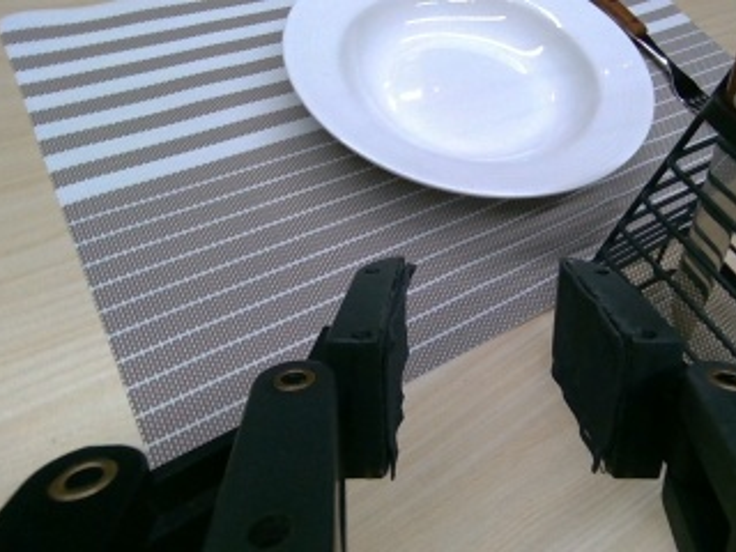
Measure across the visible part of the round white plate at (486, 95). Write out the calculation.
Actual span ≈ 19.2 cm
Opposite edges: (302, 98), (652, 98)
Span in pixels = 652 - 302 = 350 px
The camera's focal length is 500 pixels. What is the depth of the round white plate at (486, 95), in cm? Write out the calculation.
Depth = focal length × actual span / span in pixels = 500 × 19.2 / 350 = 27.4 cm
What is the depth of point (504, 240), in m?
0.261
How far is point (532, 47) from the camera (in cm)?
32.5
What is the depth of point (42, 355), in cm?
19.9
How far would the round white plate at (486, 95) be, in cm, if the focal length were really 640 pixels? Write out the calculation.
Depth = focal length × actual span / span in pixels = 640 × 19.2 / 350 = 35.1 cm
